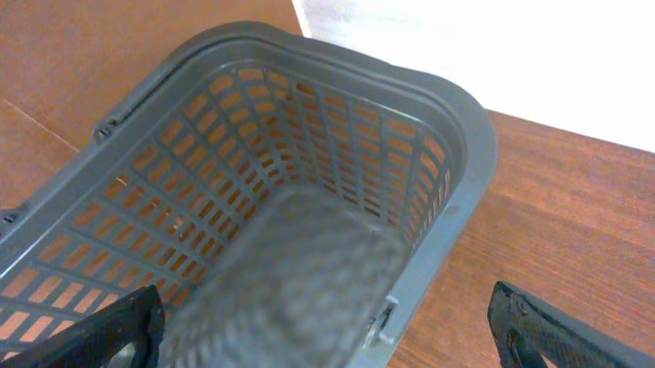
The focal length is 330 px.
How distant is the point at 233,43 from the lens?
0.324m

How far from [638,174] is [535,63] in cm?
21.0

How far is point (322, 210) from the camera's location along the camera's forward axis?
50.1cm

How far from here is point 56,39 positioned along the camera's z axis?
0.341 meters

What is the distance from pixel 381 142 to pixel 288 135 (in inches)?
6.24

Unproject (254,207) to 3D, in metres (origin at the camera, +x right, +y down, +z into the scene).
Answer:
(-0.115, 0.034, 0.512)

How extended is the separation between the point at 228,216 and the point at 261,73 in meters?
0.219

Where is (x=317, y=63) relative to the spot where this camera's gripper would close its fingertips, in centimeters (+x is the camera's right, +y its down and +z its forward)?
(-0.9, -13.8, 19.1)

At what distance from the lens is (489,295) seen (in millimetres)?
422

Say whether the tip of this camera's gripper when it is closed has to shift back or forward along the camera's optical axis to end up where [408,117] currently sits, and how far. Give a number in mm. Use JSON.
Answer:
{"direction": "forward", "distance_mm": 164}

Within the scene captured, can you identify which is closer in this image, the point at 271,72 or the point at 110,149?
the point at 110,149

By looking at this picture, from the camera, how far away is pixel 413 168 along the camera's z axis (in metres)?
0.306

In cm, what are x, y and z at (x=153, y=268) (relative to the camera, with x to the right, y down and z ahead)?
(-20.9, 9.9, 39.2)

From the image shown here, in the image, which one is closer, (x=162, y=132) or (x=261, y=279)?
(x=162, y=132)

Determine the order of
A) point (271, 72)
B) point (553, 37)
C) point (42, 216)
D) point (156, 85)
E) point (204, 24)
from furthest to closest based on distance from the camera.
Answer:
point (204, 24) > point (553, 37) > point (271, 72) > point (156, 85) > point (42, 216)

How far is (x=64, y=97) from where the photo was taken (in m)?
0.363

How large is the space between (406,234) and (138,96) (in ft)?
1.112

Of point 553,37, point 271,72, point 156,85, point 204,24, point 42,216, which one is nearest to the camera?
point 42,216

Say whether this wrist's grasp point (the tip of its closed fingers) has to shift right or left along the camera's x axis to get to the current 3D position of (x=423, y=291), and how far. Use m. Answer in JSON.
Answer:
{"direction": "right", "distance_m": 0.051}

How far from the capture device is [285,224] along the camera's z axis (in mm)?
502

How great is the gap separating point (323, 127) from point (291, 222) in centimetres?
19.4

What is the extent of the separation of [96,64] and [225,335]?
368 mm

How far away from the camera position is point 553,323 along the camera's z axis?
0.072 meters

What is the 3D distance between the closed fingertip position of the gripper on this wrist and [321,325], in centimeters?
35.3

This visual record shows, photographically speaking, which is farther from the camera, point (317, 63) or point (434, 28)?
point (434, 28)

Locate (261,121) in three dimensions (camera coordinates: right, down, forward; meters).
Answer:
(-0.084, -0.080, 0.414)

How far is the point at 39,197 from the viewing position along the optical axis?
26.9 centimetres
